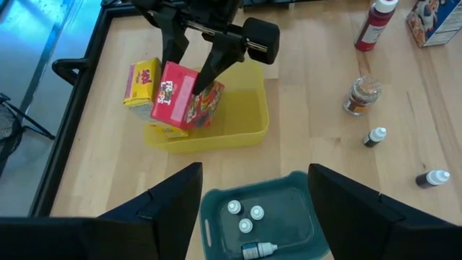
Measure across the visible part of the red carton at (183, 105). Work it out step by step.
Real span ≈ 6.9 cm
Endpoints: (176, 126), (196, 72)
Span in pixels = √((196 − 176)² + (126 − 72)²) = 58 px
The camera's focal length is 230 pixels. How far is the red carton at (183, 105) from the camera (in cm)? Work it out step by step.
Depth = focal length × real span / span in pixels = 230 × 6.9 / 58 = 27.4 cm
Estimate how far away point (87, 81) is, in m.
0.473
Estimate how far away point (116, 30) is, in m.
0.530
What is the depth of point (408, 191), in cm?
32.7
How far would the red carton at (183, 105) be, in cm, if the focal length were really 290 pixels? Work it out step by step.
Depth = focal length × real span / span in pixels = 290 × 6.9 / 58 = 34.5 cm
